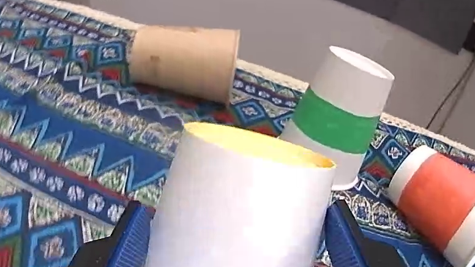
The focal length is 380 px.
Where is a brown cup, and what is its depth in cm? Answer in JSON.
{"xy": [194, 62], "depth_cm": 30.1}
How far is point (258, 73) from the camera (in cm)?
42.1
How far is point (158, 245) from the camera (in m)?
0.110
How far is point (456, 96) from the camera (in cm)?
102.7
